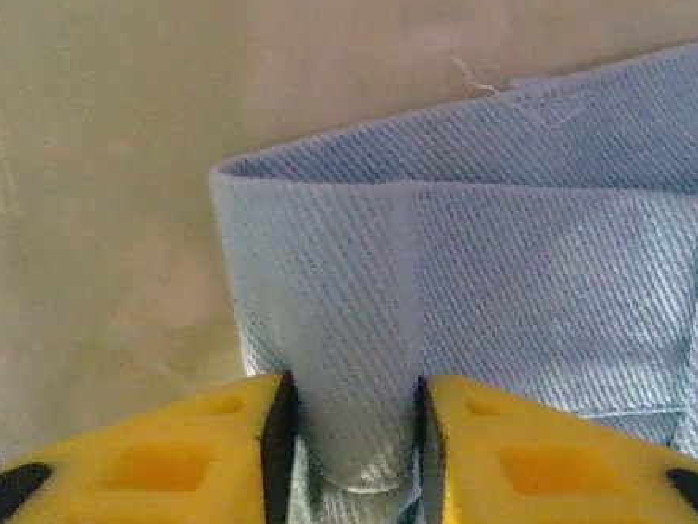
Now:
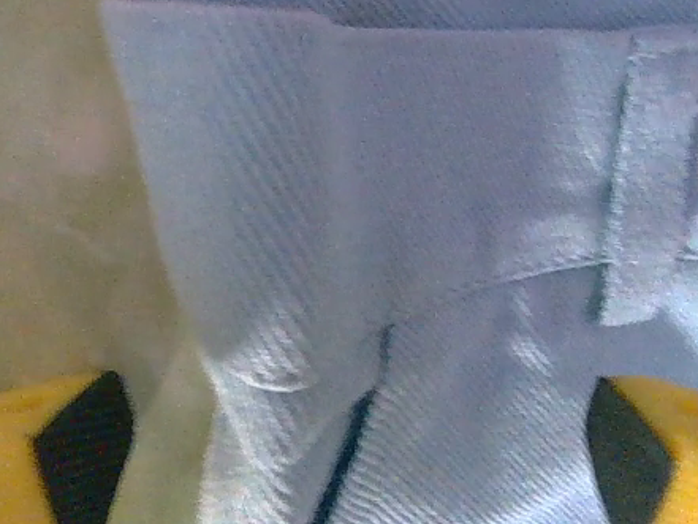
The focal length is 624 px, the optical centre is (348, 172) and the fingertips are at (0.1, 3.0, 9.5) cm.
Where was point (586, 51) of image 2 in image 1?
[667, 212]
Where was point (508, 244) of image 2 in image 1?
[579, 387]
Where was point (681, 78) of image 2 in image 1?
out of view
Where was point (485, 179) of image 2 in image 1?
[559, 325]
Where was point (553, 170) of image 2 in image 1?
[629, 320]
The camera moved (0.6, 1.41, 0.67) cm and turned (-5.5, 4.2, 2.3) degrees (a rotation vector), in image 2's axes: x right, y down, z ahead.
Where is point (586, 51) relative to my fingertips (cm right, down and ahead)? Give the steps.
Match in image 1: (667, 212)
Lens distortion: small
Without the rotation = (667, 212) rotated by (5.5, -4.2, -2.3) degrees = (611, 140)
Shift in y = 140 − 51 = 89 px
Pixels from centre = 140 − 172 = -32 px
Depth = (focal length × move down − pixels from centre × move ahead) ÷ shift = (624 × 1.41 − (-32) × 0.67) ÷ 89 = (879.84 − (-21.44)) ÷ 89 = 901.28 ÷ 89 = 10.1 cm
Right of the camera = (x − centre x) × depth ÷ focal length = (586 − 348) × 10.1 ÷ 624 = 3.9 cm
Down from the camera = (y − centre y) × depth ÷ focal length = (51 − 172) × 10.1 ÷ 624 = -2.0 cm
From the fingertips = (right, down, depth) − fingertips = (3.9, -2.0, 10.1) − (0.1, 3.0, 9.5) = (3.8, -5.0, 0.6) cm
If I closed now, would that point be between the fingertips? no
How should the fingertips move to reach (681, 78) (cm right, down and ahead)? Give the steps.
Match in image 1: out of view, so can't triangulate
Estimated depth ≈ 10.7 cm
Right of the camera = (x − centre x) × depth ÷ focal length = (681 − 348) × 10.7 ÷ 624 = 5.7 cm
Down from the camera = (y − centre y) × depth ÷ focal length = (78 − 172) × 10.7 ÷ 624 = -1.6 cm
From the fingertips = (right, down, depth) − fingertips = (5.7, -1.6, 10.7) − (0.1, 3.0, 9.5) = (5.6, -4.6, 1.2) cm
If I closed now, would that point be between the fingertips? no
